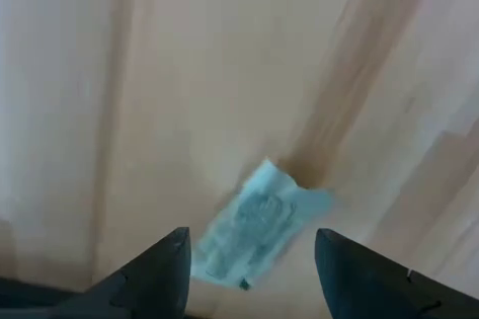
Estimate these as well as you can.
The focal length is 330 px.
Operator: Determine the axial distance between the fingertips and the packet at (x=255, y=225). [cm]
Robot: 0.9 centimetres
Operator: If I wanted my jaws lined up with the packet at (x=255, y=225), how far would I slide sideways in cm?
Robot: 0.1 centimetres right
